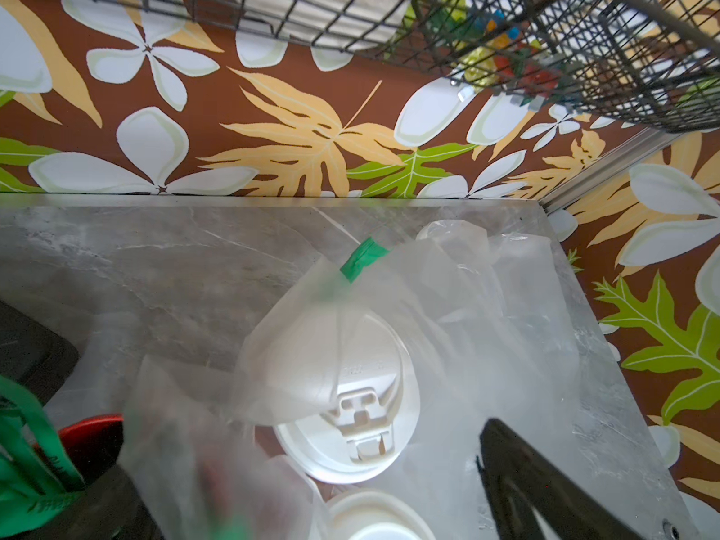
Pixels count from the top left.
From where this photo was taken, how far away is the spot at <487, 416>? No need to be exact.
41 cm.

I wonder if the spot at <51, 215> is further away from the camera than the spot at <536, 156>. (yes/no)
No.

How far into the scene is the spot at <497, 517>, counting from the camera? No need to be exact.
9 cm.

